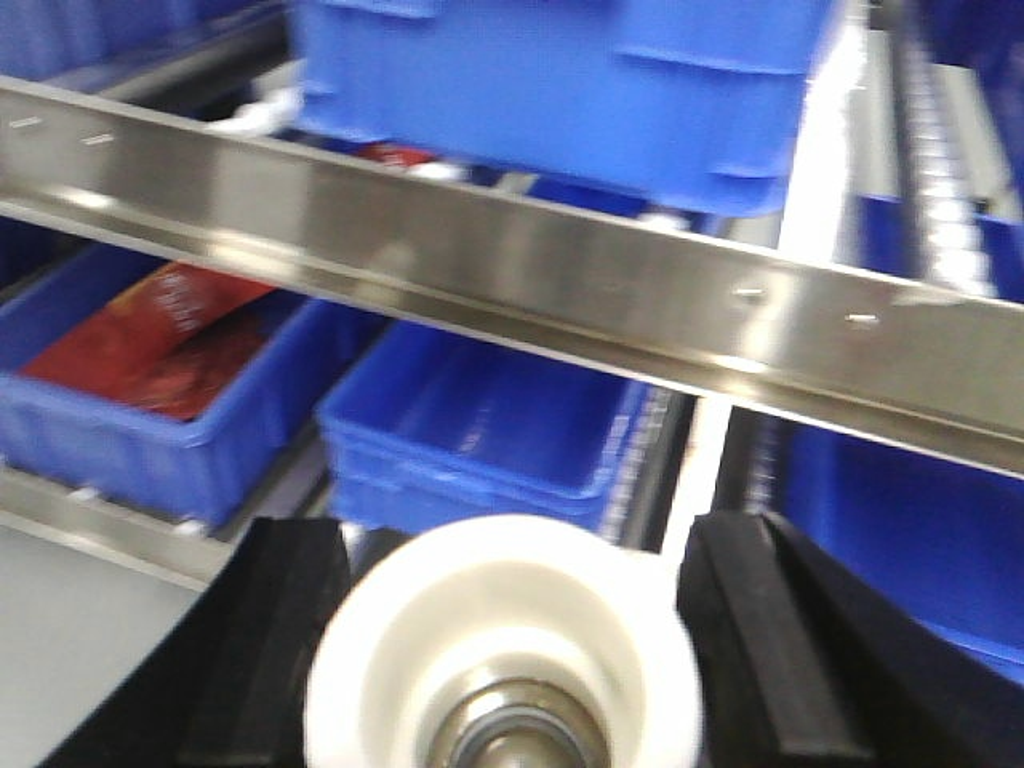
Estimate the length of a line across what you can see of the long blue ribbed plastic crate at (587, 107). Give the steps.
Actual size ≈ 31.7 cm
Edge pixels: (306, 107), (800, 107)
Size in pixels = 800 - 306 = 494 px
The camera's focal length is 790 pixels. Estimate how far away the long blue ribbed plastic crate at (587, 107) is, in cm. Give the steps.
Distance from the camera = focal length * actual size / size in pixels = 790 * 31.7 / 494 = 50.7 cm
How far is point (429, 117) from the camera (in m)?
0.528
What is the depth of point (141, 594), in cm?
120.4
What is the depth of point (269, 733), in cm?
7.6
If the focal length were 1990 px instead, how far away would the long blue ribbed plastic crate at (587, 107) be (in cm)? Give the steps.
Distance from the camera = focal length * actual size / size in pixels = 1990 * 31.7 / 494 = 127.7 cm
